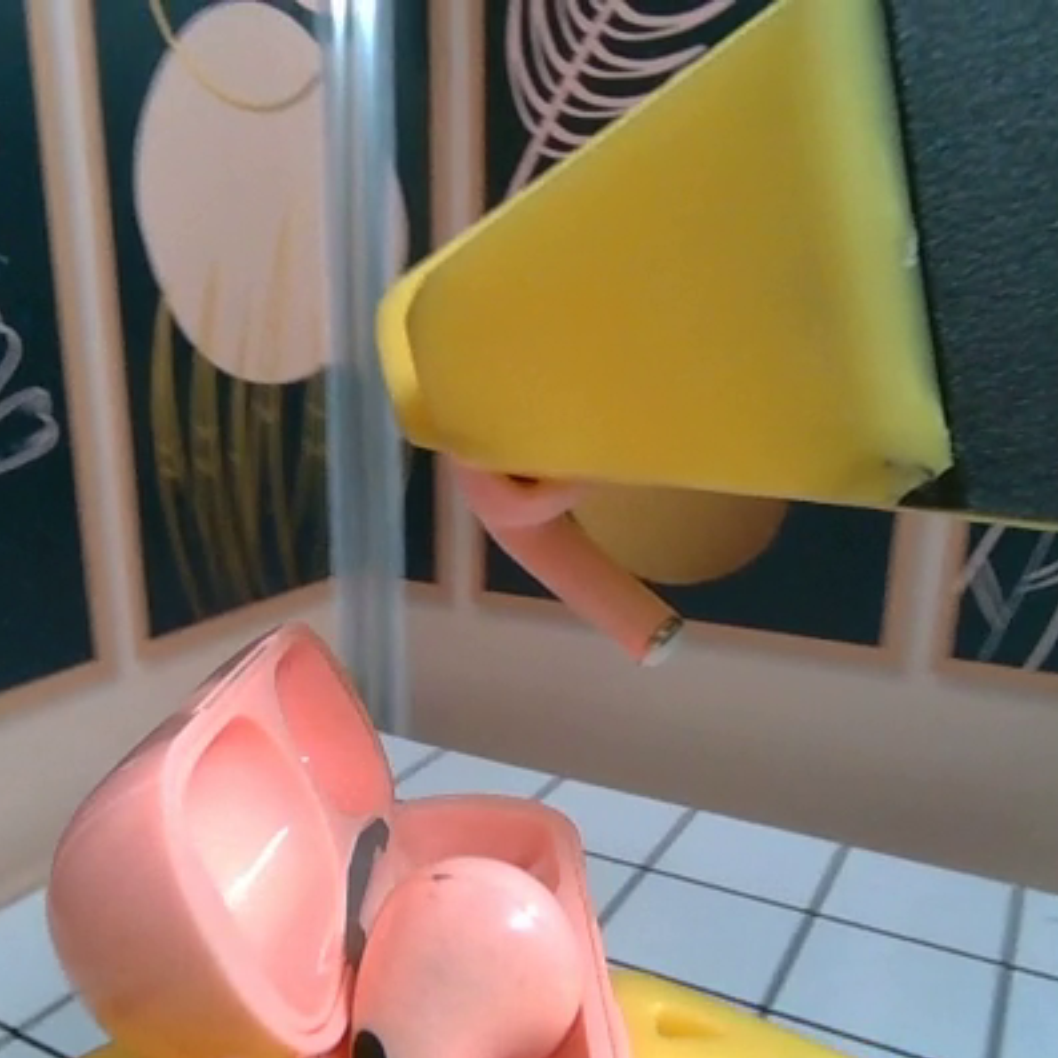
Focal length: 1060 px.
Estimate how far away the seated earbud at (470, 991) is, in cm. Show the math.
Real size ≈ 1.4 cm
Opposite edges: (355, 991), (579, 991)
Apparent size = 579 - 355 = 224 px
Distance from the camera = focal length × real size / apparent size = 1060 × 1.4 / 224 = 6.6 cm
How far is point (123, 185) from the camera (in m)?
0.638
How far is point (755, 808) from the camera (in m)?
0.772
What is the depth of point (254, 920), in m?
0.066
